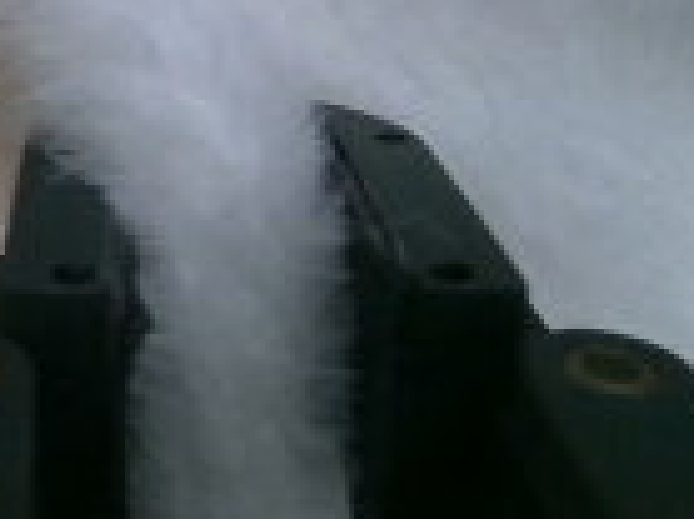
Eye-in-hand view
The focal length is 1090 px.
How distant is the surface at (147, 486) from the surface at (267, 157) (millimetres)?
Around 29 millimetres.
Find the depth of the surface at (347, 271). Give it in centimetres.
9.0 centimetres.
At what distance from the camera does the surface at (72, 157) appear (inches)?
3.5 inches from the camera.
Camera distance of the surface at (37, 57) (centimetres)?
It's about 9.5 centimetres away.
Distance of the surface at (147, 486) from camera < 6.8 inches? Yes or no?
yes
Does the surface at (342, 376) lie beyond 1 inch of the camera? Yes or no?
yes
